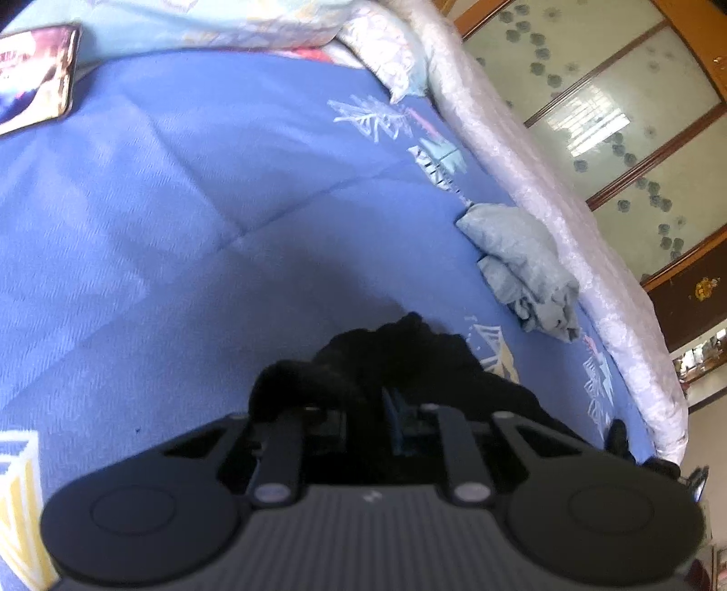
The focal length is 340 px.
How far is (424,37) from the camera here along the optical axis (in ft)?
1.901

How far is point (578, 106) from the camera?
144.2 cm

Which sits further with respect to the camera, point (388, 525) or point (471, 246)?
point (471, 246)

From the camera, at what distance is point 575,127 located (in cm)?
152.4

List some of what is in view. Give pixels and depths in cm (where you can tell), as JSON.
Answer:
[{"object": "bed", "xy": [136, 204], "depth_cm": 14.5}, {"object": "crumpled grey cloth", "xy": [523, 263], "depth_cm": 33.1}, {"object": "phone", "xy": [32, 78]}]

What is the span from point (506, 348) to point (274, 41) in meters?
0.454

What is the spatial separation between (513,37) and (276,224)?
2104 millimetres

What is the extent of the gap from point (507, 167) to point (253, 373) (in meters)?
0.693

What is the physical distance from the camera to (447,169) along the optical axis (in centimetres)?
47.6

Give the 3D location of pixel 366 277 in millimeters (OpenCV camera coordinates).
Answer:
(-4, -25, 241)

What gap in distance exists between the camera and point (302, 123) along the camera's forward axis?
28.3cm

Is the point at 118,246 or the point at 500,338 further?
the point at 500,338

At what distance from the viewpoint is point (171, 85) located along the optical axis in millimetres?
193

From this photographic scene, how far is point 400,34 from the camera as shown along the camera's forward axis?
475 millimetres

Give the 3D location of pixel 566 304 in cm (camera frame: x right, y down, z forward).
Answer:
(24.3, -1.1, 37.5)

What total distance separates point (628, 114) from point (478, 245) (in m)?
2.011

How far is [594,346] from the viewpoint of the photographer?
64.2 cm

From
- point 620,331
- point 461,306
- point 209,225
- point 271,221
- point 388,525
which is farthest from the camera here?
point 620,331
